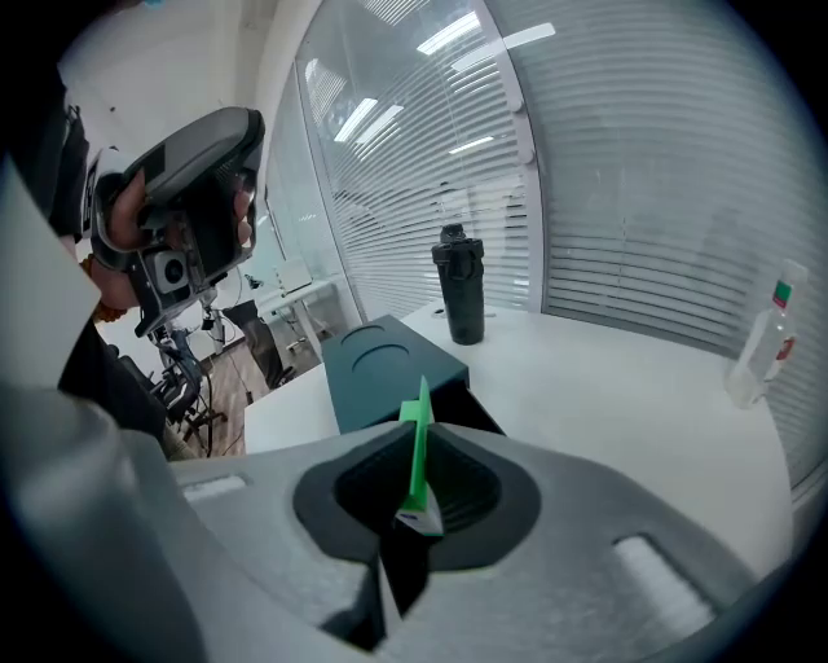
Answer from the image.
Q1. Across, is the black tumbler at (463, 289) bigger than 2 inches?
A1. Yep.

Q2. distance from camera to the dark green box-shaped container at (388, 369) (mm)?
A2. 248 millimetres.

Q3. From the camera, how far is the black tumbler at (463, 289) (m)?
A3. 0.324 metres.

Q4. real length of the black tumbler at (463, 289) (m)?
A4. 0.220 metres.

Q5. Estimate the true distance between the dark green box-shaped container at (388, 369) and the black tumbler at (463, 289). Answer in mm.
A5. 182 millimetres.

